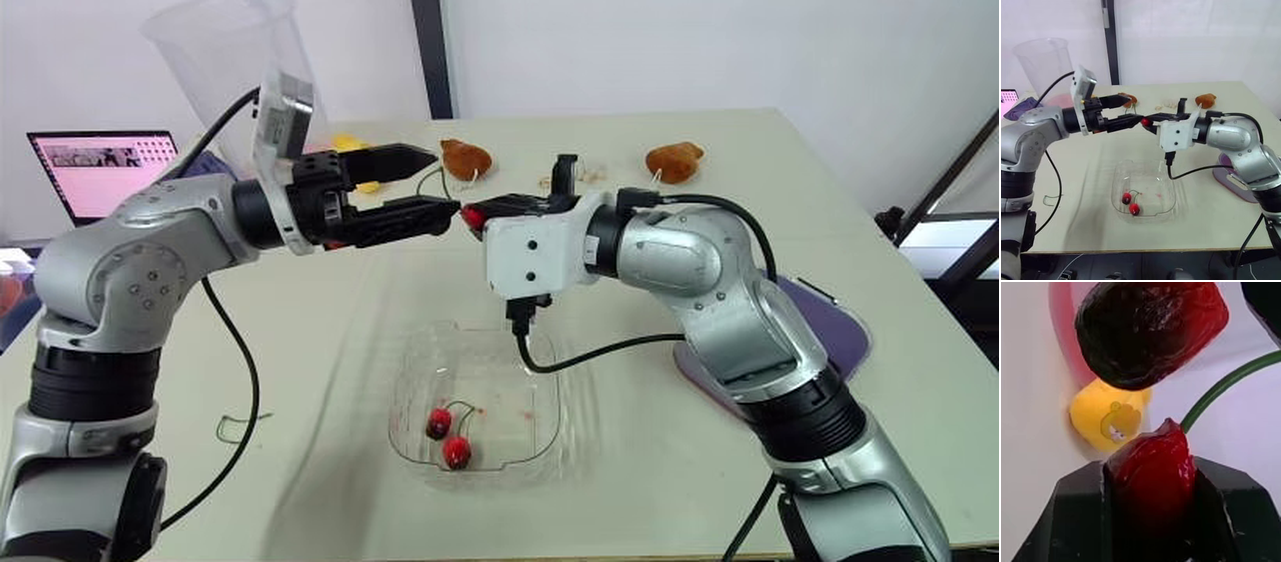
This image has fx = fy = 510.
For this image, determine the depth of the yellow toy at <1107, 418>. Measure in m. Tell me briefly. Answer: Looks like 0.518 metres.
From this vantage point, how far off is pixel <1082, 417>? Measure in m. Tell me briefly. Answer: Depth: 0.516 metres.
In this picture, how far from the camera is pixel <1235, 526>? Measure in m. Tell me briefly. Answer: The camera is 0.071 metres from pixel <1235, 526>.
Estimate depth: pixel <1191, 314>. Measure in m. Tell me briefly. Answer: About 0.099 metres.
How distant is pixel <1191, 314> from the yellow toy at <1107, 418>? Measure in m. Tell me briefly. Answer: About 0.422 metres apart.
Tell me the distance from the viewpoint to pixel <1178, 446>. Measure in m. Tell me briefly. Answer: 0.087 metres, roughly.
